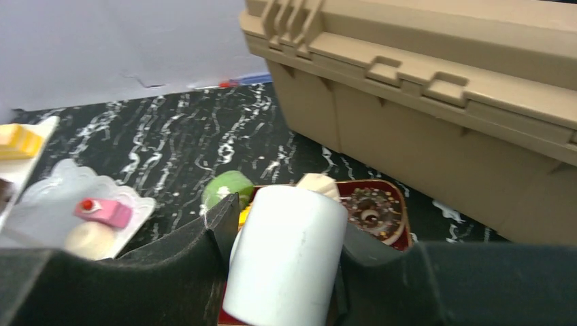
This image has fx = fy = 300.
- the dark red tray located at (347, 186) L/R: right
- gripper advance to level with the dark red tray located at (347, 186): 12.8 centimeters
